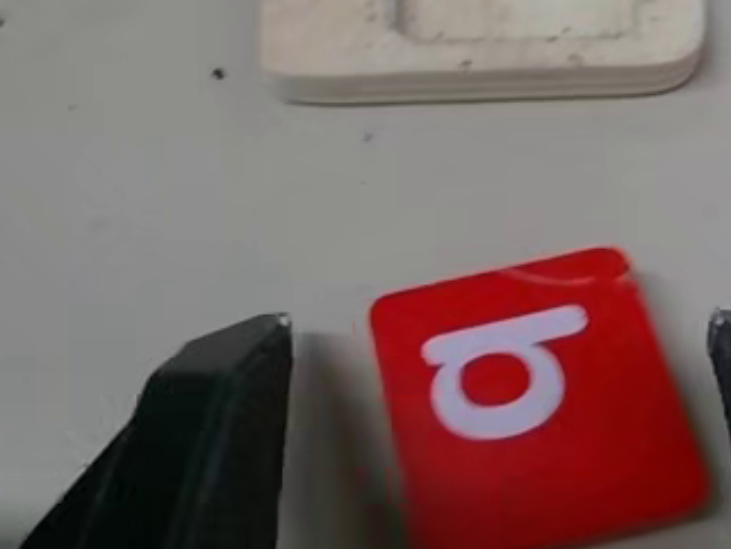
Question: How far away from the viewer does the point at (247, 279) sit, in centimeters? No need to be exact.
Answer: 11 cm from the camera.

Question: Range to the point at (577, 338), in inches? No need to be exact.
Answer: Somewhere near 4 in.

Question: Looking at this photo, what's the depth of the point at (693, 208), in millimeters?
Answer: Somewhere near 109 mm.

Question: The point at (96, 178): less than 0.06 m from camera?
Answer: no

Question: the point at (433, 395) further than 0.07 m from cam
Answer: yes

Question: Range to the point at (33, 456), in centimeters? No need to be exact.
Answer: Its depth is about 10 cm.

